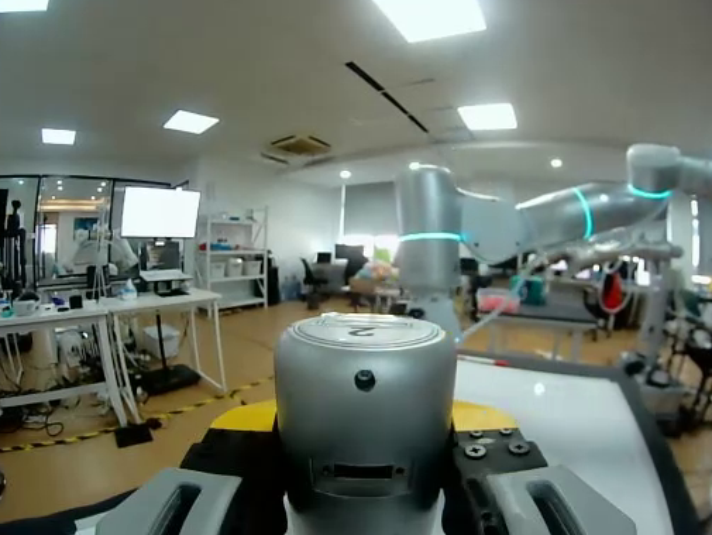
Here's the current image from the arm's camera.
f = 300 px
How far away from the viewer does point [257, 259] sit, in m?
5.12 m.
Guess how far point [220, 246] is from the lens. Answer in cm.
426 cm.
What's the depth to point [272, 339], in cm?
330 cm.
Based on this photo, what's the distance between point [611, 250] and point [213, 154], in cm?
521 cm.
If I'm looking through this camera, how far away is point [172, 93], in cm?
227 cm.
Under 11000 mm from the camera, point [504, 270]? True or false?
True.
